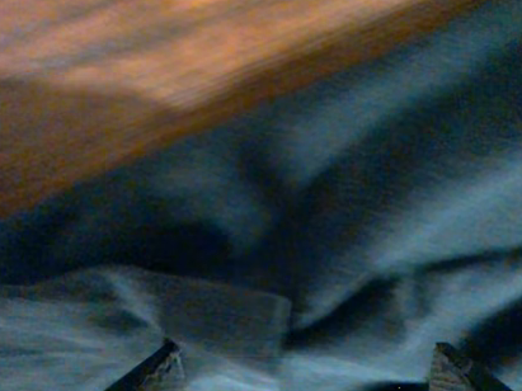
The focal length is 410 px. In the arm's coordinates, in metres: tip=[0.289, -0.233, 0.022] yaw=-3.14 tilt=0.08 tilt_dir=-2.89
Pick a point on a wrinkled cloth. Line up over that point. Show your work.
Wrinkled cloth: at (410, 221)
Going straight down, the gripper lands at: (302, 318)
Gap right in the picture ≈ 0.026 m
Gap up in the picture ≈ 0.029 m
Picture right, in the arm's axes = (cos(yaw), sin(yaw)) = (cos(-3.14), sin(-3.14)) = (-1.000, -0.002)
Picture up, in the arm's axes = (-sin(yaw), cos(yaw)) = (0.002, -1.000)
Move = gap right × picture right + gap up × picture up = 0.026 × (-1.000, -0.002) + 0.029 × (0.002, -1.000) = (-0.026, -0.029) m
Goal = tip + move = (0.289, -0.233) + (-0.026, -0.029) = (0.263, -0.262) m
Distance to move = √((-0.026)² + (-0.029)²) = 0.039 m
Already lined up (within 0.02 m)? 0.039 ≥ 0.02, so no
